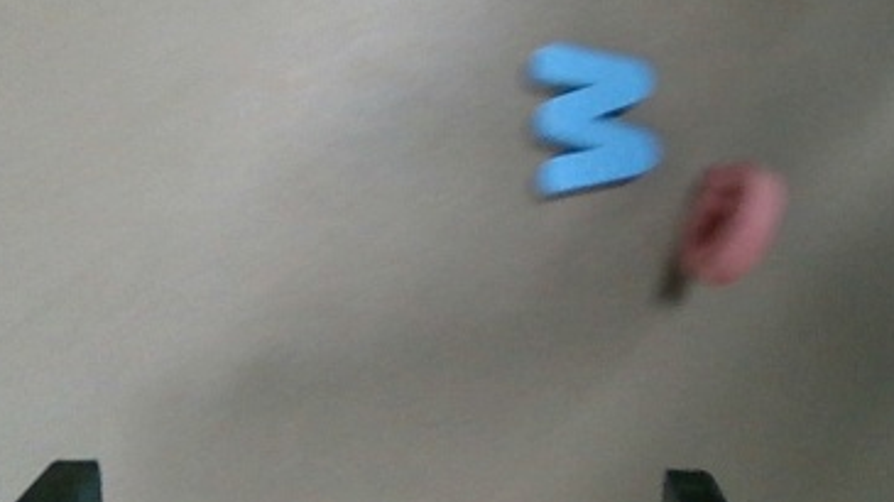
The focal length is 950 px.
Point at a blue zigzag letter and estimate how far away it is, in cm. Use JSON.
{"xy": [608, 153], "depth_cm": 24.6}
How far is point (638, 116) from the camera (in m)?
0.26
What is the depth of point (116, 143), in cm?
22.3
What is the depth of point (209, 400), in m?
0.22
